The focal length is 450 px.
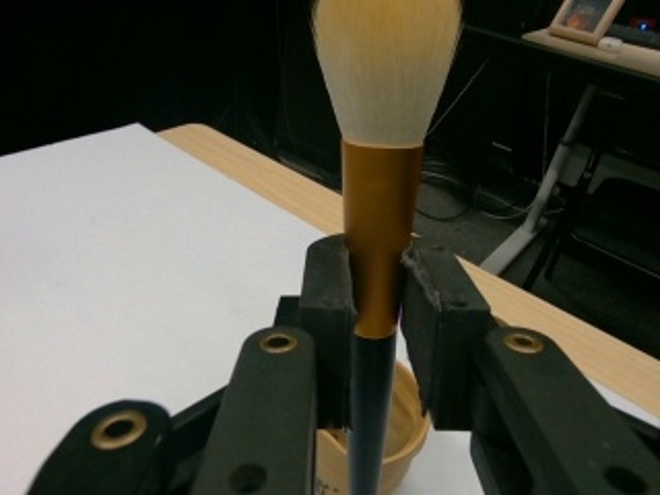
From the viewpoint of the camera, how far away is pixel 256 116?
1641 millimetres

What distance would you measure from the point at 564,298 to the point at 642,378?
3.873 ft

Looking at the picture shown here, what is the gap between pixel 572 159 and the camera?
4.809 feet

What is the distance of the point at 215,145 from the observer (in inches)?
25.78

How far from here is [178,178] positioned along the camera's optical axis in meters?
0.540

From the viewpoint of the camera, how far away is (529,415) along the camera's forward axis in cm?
5.3

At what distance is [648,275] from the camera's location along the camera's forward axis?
909 mm

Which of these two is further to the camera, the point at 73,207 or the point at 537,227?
the point at 537,227

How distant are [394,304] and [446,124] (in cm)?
208.5

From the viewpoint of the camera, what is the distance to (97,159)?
0.553m

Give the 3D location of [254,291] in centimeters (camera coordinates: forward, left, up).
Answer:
(40.2, 6.7, -4.0)

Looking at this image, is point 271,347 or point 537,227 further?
point 537,227

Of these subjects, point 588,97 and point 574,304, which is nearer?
point 588,97

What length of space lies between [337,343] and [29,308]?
379 mm

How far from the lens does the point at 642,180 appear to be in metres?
1.329

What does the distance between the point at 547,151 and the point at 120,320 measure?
1.675 metres

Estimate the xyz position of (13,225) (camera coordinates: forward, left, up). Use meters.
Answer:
(0.438, 0.308, 0.021)
